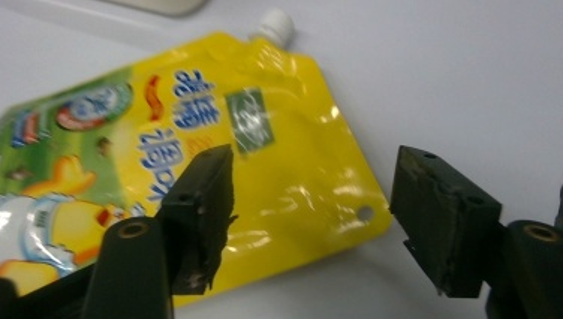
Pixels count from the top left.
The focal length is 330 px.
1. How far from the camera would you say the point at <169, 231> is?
7.2 cm
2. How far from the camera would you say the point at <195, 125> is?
16.5 cm
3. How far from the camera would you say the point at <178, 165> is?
15.5 cm
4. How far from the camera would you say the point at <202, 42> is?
20.3 cm
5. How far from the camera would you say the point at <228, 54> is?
19.1 cm
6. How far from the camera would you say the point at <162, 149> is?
16.0 cm
